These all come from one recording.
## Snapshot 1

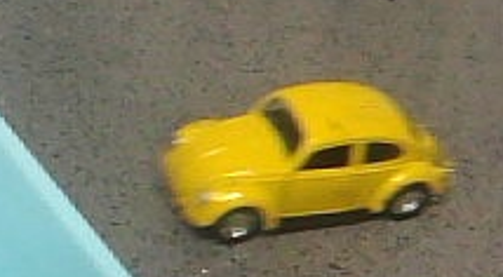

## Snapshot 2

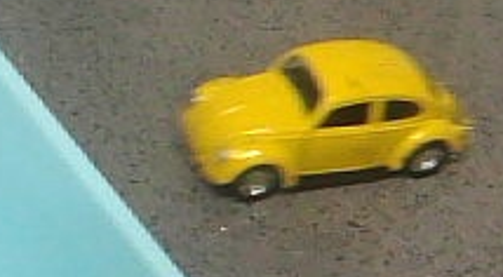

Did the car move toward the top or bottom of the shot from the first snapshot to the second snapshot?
top
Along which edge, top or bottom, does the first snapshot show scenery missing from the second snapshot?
top
